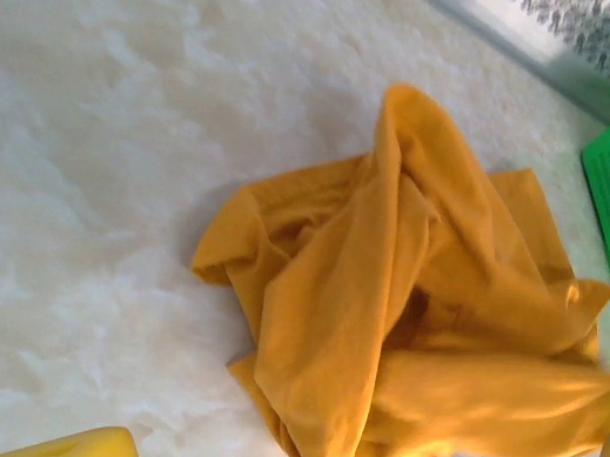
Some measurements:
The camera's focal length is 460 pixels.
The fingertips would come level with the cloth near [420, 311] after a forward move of 16.5 centimeters.
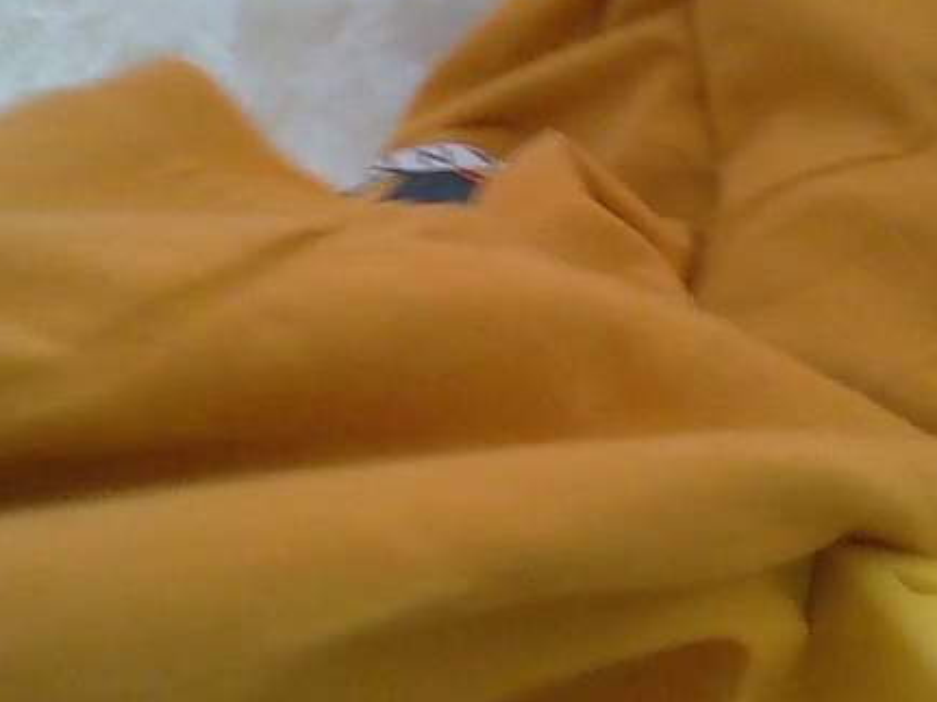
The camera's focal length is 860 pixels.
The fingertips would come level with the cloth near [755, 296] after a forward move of 10.7 centimeters.
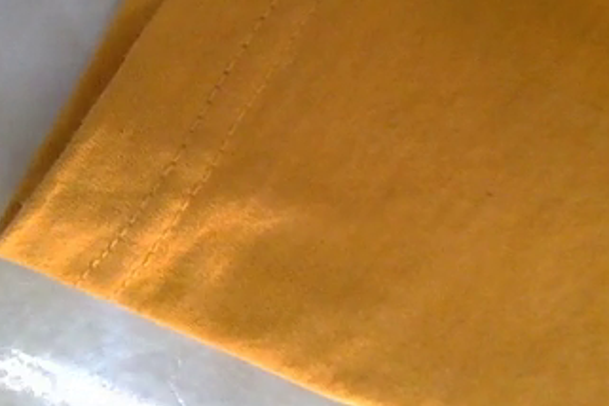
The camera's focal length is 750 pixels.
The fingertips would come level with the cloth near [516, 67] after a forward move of 6.0 centimeters.
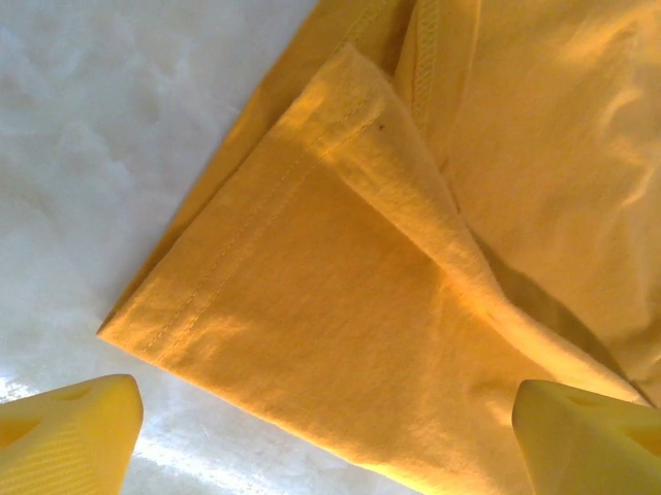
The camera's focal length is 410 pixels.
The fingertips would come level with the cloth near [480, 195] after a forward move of 10.4 centimeters.
